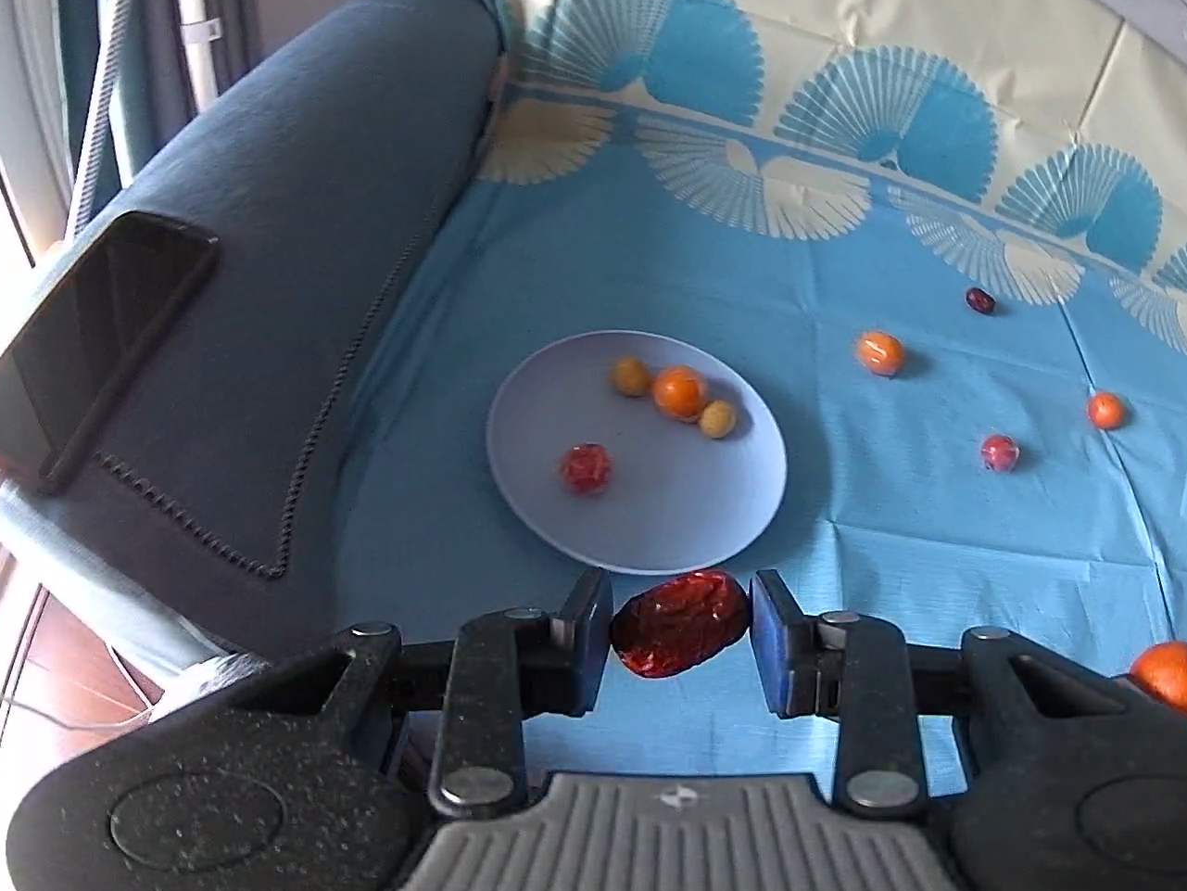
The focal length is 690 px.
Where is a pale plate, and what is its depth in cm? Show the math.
Pixel: (695, 520)
Edge pixels: (485, 438), (786, 468)
Span in pixels = √((786 - 485)² + (468 - 438)²) = 302 px
Actual span ≈ 19.9 cm
Distance = focal length × actual span / span in pixels = 690 × 19.9 / 302 = 45.5 cm
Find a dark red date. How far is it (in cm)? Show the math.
Pixel: (677, 620)
Edge pixels: (661, 584), (699, 665)
Span in pixels = √((699 - 661)² + (665 - 584)²) = 89 px
Actual span ≈ 1.9 cm
Distance = focal length × actual span / span in pixels = 690 × 1.9 / 89 = 14.7 cm
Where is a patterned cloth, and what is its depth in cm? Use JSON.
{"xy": [1119, 541], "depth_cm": 50.7}
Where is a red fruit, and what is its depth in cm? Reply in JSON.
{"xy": [997, 450], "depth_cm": 52.1}
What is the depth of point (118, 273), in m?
0.253
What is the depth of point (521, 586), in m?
0.387
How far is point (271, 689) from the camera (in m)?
0.073
